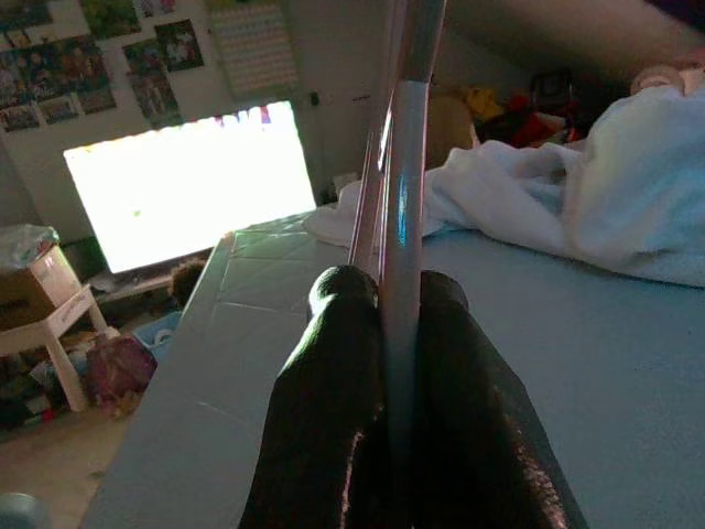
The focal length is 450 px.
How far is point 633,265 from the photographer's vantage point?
261 millimetres

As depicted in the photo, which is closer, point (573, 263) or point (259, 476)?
point (259, 476)

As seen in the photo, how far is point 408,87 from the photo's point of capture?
0.085 metres

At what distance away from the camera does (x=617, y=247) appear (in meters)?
0.268

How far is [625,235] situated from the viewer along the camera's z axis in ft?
0.903

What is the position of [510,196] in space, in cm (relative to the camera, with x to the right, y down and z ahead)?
(13.6, -6.0, 39.3)

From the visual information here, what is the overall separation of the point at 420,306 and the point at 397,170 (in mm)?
25

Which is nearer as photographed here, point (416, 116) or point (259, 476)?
point (259, 476)

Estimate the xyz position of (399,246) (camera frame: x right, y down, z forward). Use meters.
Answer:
(0.007, -0.003, 0.077)

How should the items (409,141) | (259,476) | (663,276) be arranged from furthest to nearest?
1. (663,276)
2. (409,141)
3. (259,476)

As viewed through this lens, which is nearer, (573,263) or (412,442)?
(412,442)

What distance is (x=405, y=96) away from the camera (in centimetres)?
8.4

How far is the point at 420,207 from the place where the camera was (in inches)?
3.12

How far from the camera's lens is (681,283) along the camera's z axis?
248mm

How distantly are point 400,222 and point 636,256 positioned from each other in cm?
23.9

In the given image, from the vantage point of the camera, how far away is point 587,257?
27.5 centimetres

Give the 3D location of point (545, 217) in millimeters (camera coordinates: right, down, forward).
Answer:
(148, -37, 348)

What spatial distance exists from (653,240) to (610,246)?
2.2 cm

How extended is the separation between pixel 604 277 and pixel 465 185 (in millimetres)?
180

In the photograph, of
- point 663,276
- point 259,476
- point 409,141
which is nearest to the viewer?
point 259,476

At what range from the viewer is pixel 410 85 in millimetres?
85

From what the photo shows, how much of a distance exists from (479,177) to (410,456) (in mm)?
381
